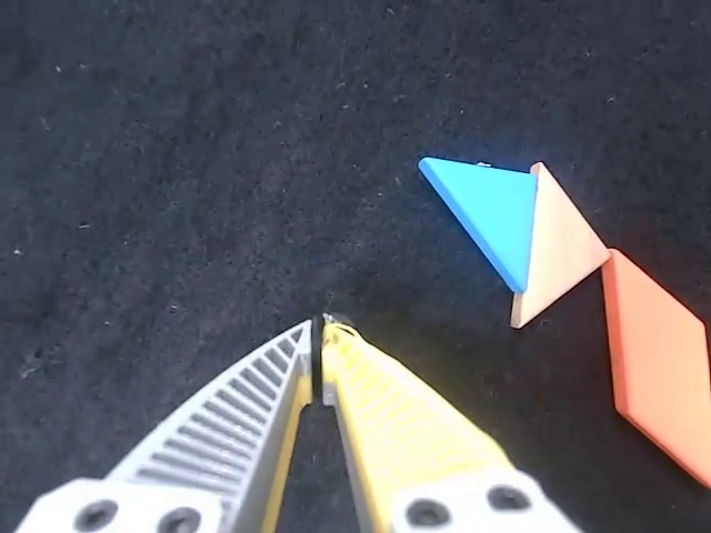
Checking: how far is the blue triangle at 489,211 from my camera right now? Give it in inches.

I'd estimate 5.8 inches.

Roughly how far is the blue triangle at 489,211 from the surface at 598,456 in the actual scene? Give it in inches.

Close to 3.2 inches.

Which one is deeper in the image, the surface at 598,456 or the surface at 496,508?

The surface at 598,456 is the farther one.

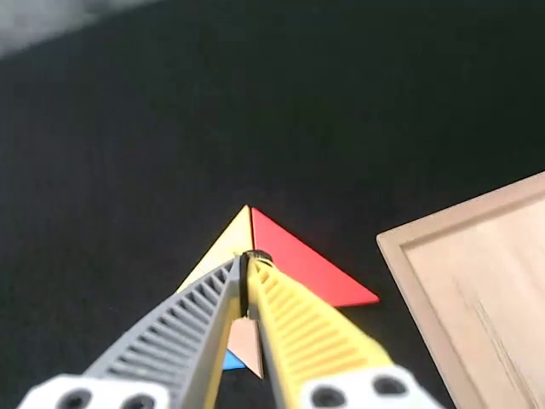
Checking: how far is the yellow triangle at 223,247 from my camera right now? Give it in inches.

I'd estimate 9.5 inches.

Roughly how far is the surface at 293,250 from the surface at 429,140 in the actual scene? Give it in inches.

Close to 4.2 inches.

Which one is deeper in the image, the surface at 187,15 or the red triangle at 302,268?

The surface at 187,15 is the farther one.

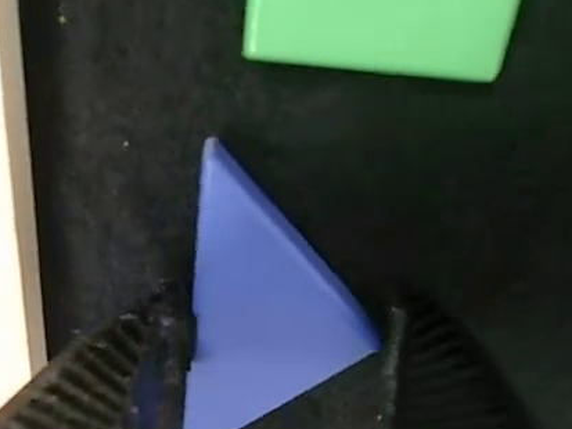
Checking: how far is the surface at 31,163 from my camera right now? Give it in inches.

I'd estimate 4.2 inches.

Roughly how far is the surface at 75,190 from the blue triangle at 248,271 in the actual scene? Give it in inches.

Close to 1.3 inches.

